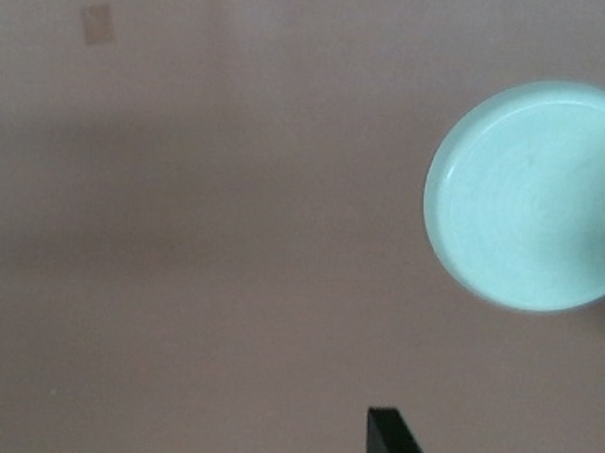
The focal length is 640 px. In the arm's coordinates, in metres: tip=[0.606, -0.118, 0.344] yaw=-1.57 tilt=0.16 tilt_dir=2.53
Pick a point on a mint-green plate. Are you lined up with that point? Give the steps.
Mint-green plate: pixel (548, 188)
Going straight down, the gripper lands at: (248, 162)
Offset right in the image ~ 0.225 m
Offset up in the image ~ -0.018 m
Image right, in the arm's axes = (cos(yaw), sin(yaw)) = (cos(-1.57), sin(-1.57)) = (0.001, -1.000)
Image up, in the arm's axes = (-sin(yaw), cos(yaw)) = (1.000, 0.001)
Move = offset right * image right + offset up * image up = 0.225 * (0.001, -1.000) + (-0.018) * (1.000, 0.001) = (-0.018, -0.225) m
New position = tip + move = (0.606, -0.118) + (-0.018, -0.225) = (0.588, -0.343) m
Distance to move = sqrt((-0.018)**2 + (-0.225)**2) = 0.226 m
Lined up (within 0.02 m)? 0.226 >= 0.02, so no
